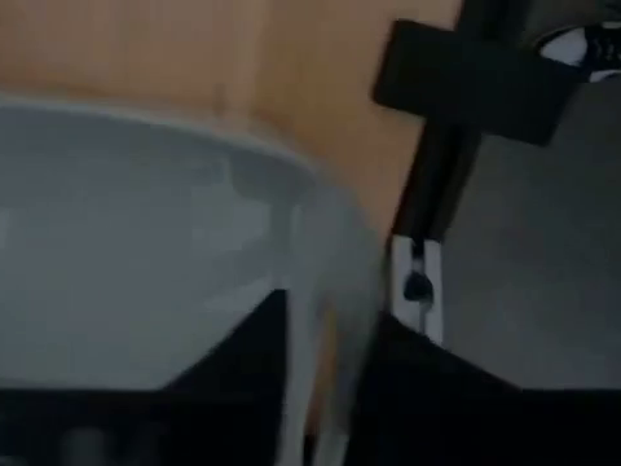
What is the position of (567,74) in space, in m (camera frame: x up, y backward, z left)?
(0.048, -0.133, -0.078)

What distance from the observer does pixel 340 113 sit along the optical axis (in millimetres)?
135

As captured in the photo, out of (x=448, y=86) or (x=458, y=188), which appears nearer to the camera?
(x=448, y=86)

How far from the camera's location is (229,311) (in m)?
0.152

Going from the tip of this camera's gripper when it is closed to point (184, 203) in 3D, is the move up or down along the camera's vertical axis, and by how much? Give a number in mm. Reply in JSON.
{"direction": "up", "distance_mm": 30}

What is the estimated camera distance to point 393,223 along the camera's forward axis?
15.2 centimetres

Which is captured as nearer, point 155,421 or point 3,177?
point 155,421

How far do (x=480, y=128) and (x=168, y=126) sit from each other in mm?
95

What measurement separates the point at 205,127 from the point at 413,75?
0.064 meters

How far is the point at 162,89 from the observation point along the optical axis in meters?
0.127

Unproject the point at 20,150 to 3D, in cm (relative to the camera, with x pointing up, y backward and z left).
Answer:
(2.6, -12.4, 9.1)

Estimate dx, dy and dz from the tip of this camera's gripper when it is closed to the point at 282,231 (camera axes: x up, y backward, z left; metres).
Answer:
(0.021, -0.033, 0.011)

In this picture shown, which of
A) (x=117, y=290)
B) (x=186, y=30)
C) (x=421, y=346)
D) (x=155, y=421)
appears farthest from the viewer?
(x=117, y=290)

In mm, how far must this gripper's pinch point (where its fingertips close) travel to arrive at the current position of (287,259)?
39

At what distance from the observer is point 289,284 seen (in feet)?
0.490

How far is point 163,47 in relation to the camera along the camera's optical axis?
123mm

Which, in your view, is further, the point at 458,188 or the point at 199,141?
the point at 458,188

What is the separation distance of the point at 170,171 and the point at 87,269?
0.048m

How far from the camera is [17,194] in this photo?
0.424 feet

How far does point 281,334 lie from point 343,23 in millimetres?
95

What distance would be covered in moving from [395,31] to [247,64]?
44mm

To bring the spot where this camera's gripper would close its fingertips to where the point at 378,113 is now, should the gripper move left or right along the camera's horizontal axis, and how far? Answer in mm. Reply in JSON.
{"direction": "right", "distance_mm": 20}

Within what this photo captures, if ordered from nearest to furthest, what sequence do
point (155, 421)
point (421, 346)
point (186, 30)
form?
point (155, 421), point (421, 346), point (186, 30)

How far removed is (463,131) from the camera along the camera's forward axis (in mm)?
139

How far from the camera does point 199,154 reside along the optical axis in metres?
0.129

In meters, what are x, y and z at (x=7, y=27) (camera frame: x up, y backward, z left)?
(0.061, -0.116, 0.090)

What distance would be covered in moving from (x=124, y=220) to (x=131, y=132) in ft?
0.097
